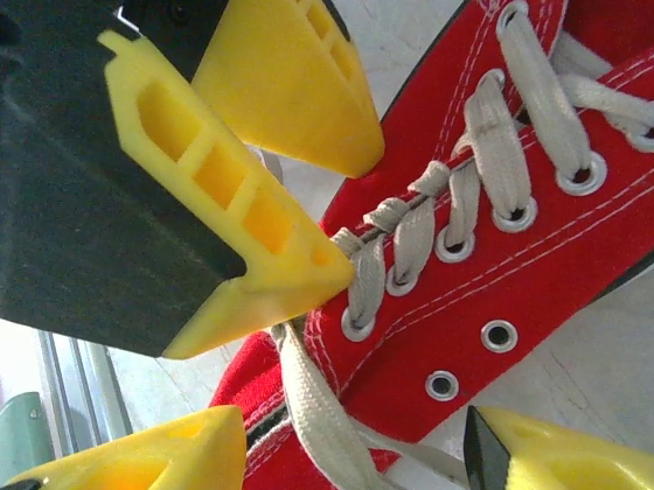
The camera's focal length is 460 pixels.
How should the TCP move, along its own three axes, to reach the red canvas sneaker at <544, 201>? Right: 4.1cm, up: 3.9cm, forward: 2.8cm
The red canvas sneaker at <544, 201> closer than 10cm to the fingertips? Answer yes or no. Yes
